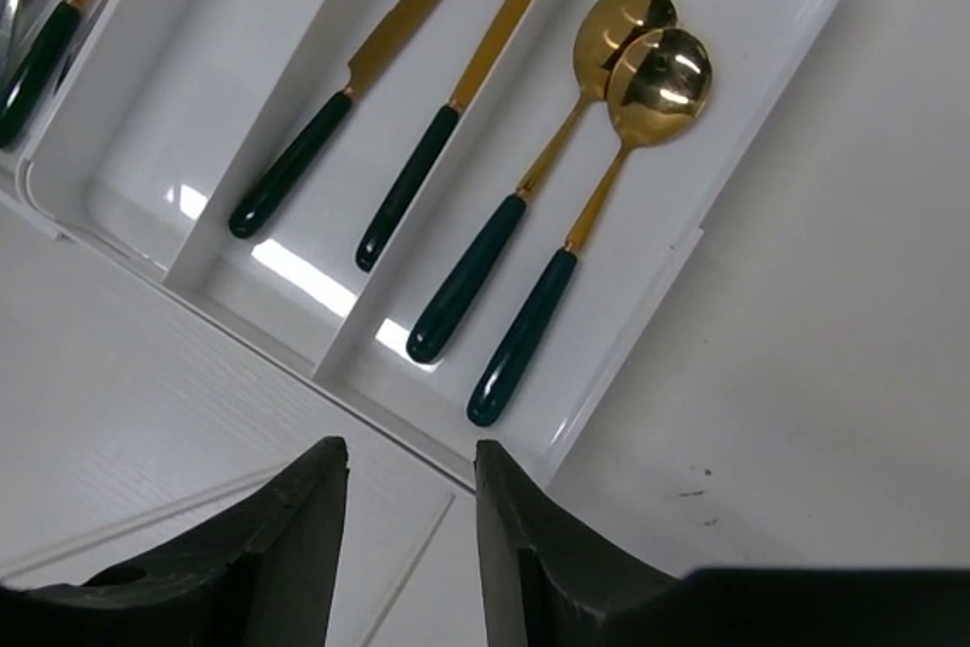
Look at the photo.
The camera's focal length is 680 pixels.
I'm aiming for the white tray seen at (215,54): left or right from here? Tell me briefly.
Left, I think.
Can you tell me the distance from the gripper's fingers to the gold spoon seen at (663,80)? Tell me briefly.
211 millimetres in a straight line.
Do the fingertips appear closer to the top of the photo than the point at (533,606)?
Yes.
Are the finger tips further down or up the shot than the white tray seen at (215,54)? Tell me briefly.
In the shot, the finger tips appear further down.
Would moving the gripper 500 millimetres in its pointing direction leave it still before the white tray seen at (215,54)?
no
